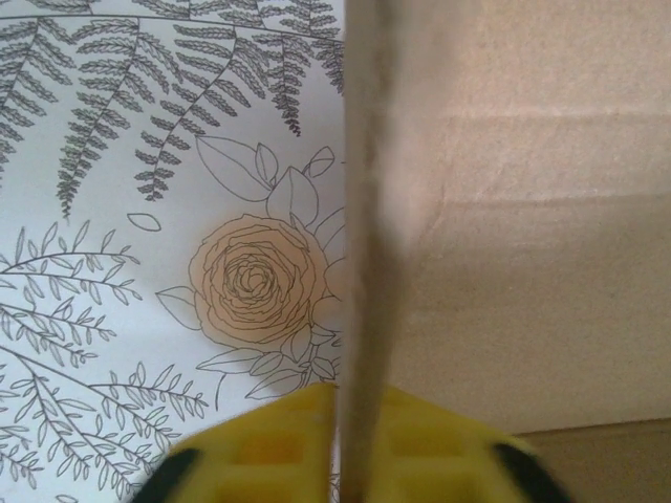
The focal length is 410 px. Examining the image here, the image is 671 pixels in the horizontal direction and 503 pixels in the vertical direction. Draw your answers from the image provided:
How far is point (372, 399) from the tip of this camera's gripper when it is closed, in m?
0.014

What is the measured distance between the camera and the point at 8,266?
110mm

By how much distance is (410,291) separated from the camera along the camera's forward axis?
4.79 inches

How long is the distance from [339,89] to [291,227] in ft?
0.143

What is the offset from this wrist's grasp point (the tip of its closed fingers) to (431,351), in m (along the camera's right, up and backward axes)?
(0.027, 0.004, -0.031)

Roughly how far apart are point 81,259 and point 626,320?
16.7cm

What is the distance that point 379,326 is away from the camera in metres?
0.125

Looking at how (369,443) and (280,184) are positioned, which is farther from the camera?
(280,184)

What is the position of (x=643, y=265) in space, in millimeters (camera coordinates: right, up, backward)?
(97, -4, -129)

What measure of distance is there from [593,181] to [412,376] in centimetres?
8.1

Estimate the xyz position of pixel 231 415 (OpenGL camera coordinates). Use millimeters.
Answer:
(-33, -50, -125)

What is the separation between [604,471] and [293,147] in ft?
0.494

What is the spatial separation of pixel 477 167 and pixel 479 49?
0.108 ft

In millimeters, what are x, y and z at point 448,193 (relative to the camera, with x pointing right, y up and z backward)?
(31, 17, -117)

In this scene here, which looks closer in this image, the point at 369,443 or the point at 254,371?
the point at 369,443

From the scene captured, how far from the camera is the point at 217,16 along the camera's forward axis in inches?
4.46

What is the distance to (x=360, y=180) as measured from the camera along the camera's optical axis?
0.122 m

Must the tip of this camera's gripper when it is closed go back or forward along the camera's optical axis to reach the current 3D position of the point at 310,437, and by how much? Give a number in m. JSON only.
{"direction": "back", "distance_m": 0.026}

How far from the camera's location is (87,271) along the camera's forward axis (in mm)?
113

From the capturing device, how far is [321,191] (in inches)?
4.86

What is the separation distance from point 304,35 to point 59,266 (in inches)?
3.75

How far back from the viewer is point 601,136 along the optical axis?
0.120 meters

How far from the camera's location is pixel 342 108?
4.81 inches

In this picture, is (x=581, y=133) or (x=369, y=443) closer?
(x=369, y=443)

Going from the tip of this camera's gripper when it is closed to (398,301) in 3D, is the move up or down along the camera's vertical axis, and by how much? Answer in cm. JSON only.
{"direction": "up", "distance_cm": 2.0}
